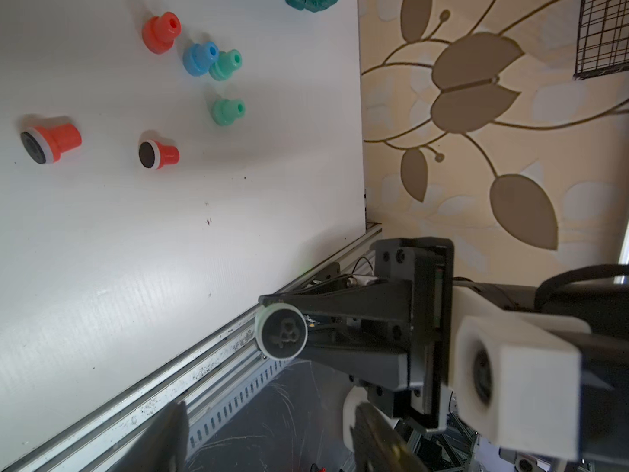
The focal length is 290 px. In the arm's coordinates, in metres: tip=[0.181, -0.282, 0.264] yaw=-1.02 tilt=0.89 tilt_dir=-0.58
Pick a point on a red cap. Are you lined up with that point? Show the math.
Red cap: at (161, 30)
Going straight down, the gripper lands at: (64, 289)
Error right in the image ~ 0.084 m
Error up in the image ~ 0.218 m
Image right, in the arm's axes = (cos(yaw), sin(yaw)) = (cos(-1.02), sin(-1.02)) = (0.523, -0.852)
Image up, in the arm's axes = (-sin(yaw), cos(yaw)) = (0.852, 0.523)
Move = error right * image right + error up * image up = 0.084 * (0.523, -0.852) + 0.218 * (0.852, 0.523) = (0.230, 0.042) m
New position = tip + move = (0.181, -0.282) + (0.230, 0.042) = (0.411, -0.240) m
Distance to move = sqrt(0.230**2 + 0.042**2) = 0.234 m
Lined up (within 0.02 m)? 0.234 >= 0.02, so no
